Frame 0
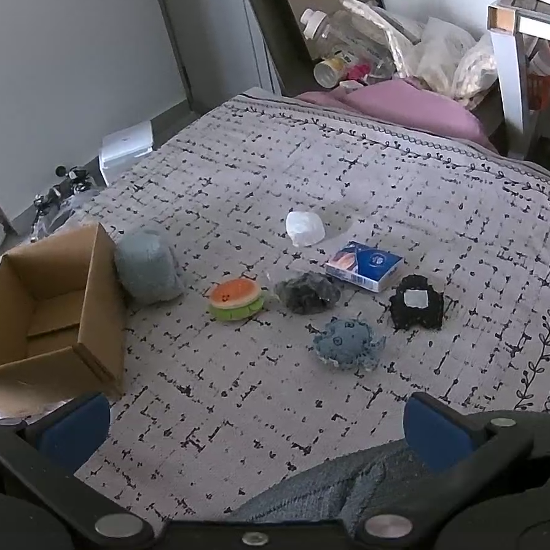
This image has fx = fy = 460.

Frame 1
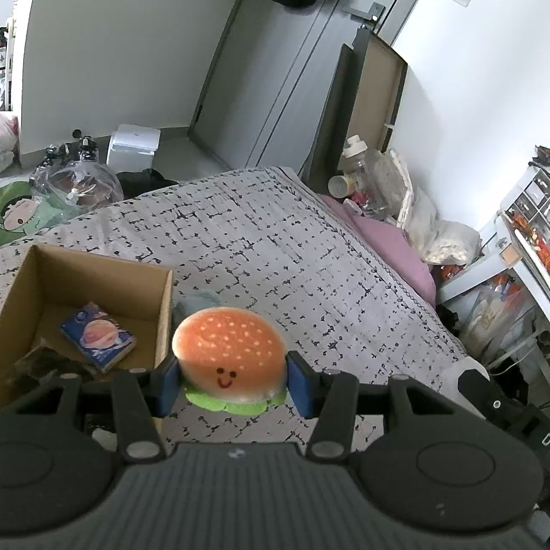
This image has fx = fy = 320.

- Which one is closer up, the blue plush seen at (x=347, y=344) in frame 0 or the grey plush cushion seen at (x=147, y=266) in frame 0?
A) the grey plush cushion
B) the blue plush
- B) the blue plush
